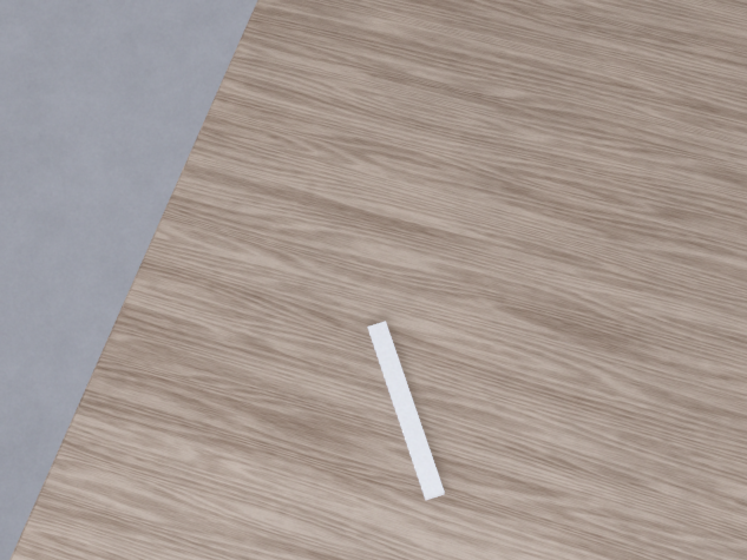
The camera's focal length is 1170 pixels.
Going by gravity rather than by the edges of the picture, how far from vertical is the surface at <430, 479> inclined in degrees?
90
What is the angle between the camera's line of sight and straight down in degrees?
25
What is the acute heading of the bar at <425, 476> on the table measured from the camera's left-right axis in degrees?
73
